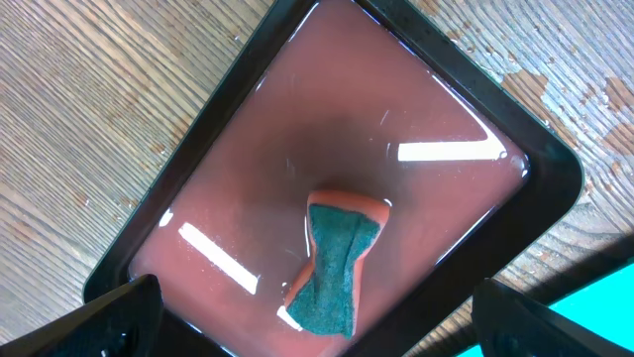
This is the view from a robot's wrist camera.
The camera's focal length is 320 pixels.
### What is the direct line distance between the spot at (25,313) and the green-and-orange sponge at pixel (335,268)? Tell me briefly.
Around 27.4 cm.

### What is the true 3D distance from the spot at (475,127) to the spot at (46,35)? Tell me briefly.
Best guess: 28.3 cm.

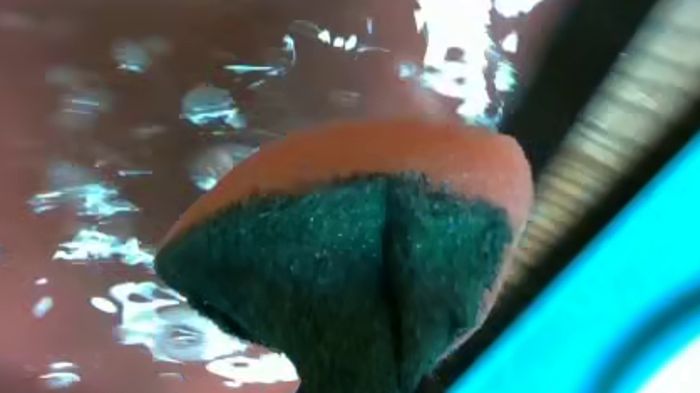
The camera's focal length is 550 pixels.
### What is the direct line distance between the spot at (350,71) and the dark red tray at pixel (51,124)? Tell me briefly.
Around 9.4 cm.

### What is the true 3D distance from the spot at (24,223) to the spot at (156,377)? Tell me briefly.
Best guess: 7.6 cm.

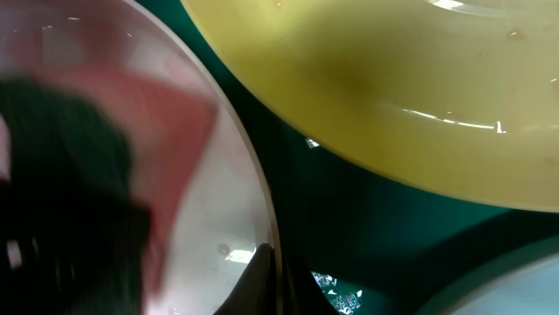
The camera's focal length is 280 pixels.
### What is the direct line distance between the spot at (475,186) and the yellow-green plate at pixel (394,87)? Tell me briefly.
Around 3.4 cm.

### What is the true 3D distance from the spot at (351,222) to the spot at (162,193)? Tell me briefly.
Best guess: 7.0 cm.

